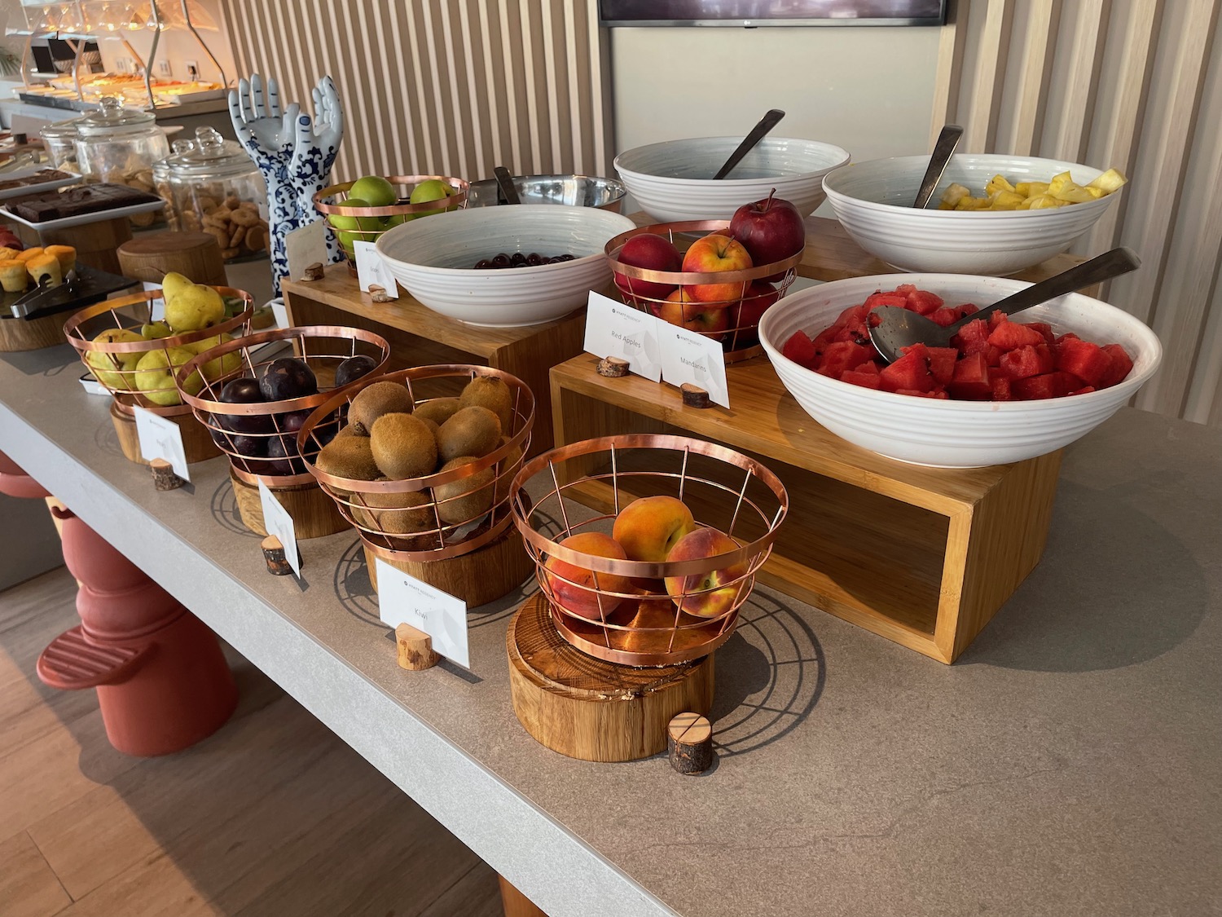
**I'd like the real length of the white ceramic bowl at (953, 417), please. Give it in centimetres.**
30.9 centimeters

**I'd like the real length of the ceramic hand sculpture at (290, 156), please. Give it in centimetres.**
31.4 centimeters

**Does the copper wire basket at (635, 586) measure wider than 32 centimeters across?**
nope

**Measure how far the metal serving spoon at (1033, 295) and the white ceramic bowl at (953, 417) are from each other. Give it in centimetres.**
21.4 centimeters

